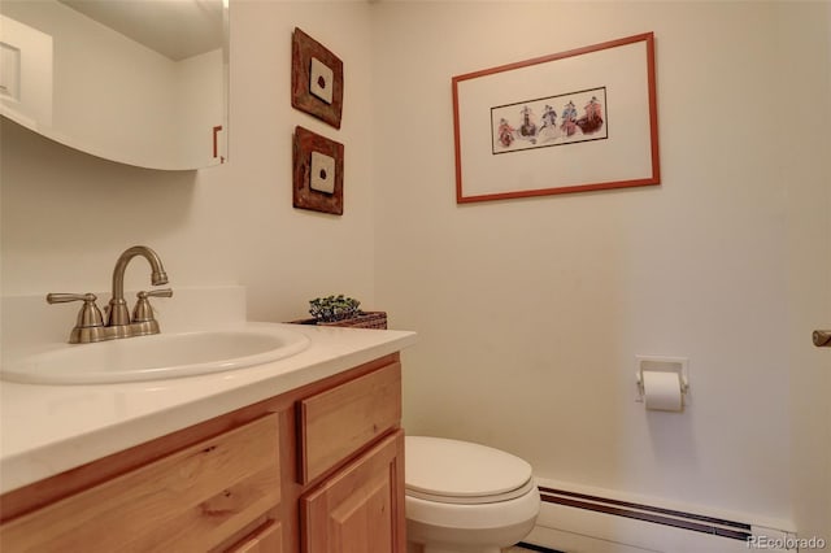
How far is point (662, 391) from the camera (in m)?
1.245
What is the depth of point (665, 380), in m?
1.303
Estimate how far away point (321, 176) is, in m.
1.367
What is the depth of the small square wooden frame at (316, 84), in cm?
138.2
